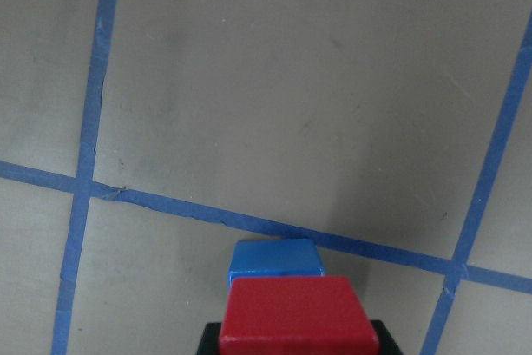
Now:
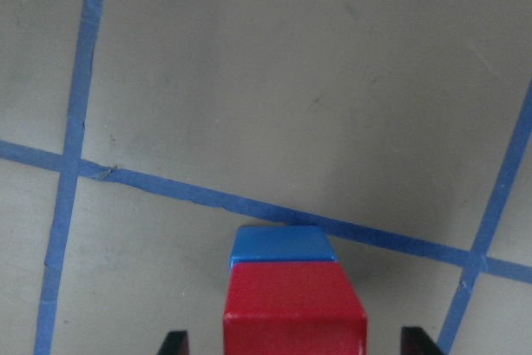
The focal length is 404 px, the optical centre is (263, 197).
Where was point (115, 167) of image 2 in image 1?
[124, 188]
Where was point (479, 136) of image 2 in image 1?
[456, 155]
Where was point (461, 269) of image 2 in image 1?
[443, 277]
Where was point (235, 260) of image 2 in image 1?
[234, 275]
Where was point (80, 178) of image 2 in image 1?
[92, 198]
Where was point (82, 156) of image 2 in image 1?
[94, 179]
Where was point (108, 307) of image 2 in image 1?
[118, 316]
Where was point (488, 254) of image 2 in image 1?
[468, 263]
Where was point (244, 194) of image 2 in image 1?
[242, 211]
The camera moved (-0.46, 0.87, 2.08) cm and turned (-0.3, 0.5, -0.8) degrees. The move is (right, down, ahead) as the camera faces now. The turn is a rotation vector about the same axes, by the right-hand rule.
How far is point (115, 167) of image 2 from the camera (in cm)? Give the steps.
In image 1: (124, 188)
Lens distortion: small
Corrected for the turn = (124, 188) rotated by (0.3, -0.5, 0.8) degrees = (120, 184)
Parallax in y = 184 - 167 = 17 px
Pixels from centre = 184 - 197 = -13 px
Depth = (focal length * move down - pixels from centre * move ahead) / parallax = (404 * 0.87 - (-13) * 2.08) / 17 = (351.48 - (-27.04)) / 17 = 378.52 / 17 = 22.3 cm
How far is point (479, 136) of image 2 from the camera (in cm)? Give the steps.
In image 1: (456, 155)
Lens distortion: small
Corrected for the turn = (456, 155) rotated by (0.3, -0.5, 0.8) degrees = (452, 156)
Parallax in x = 452 - 479 = -27 px
Pixels from centre = 452 - 263 = 189 px
Depth = (focal length * move right - pixels from centre * move ahead) / parallax = (404 * (-0.46) - 189 * 2.08) / (-27) = (-185.84 - 393.12) / (-27) = -578.96 / (-27) = 21.4 cm
